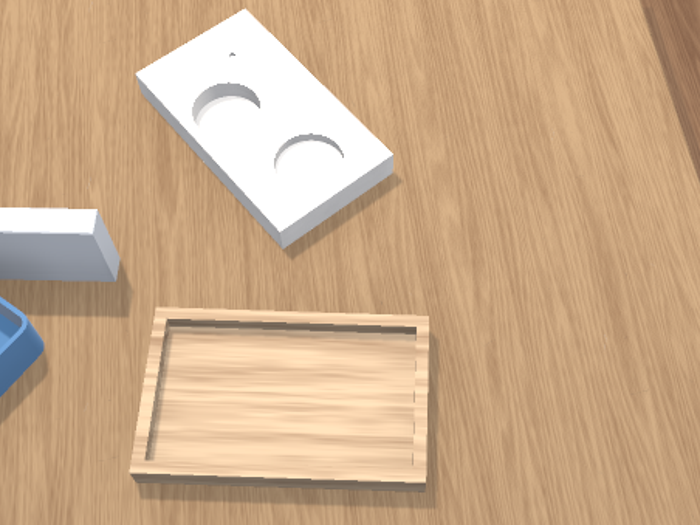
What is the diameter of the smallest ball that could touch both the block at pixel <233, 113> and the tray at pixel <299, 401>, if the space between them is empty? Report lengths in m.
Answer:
0.058
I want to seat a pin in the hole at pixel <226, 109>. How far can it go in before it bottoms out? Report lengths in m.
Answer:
0.016
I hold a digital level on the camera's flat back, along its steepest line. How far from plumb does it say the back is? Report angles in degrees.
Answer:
61
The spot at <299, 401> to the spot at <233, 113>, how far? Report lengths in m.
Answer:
0.235
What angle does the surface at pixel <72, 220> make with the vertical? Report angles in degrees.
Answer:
90
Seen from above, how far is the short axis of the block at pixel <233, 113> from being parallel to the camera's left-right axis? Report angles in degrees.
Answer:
36
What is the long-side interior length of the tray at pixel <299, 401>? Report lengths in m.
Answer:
0.163
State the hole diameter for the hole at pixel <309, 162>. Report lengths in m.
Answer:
0.050
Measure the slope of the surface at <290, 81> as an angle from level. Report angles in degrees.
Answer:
0
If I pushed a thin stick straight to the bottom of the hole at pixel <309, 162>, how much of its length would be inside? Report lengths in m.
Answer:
0.008
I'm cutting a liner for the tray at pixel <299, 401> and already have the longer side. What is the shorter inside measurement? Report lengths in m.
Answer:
0.095
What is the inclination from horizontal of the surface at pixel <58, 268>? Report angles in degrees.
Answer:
90
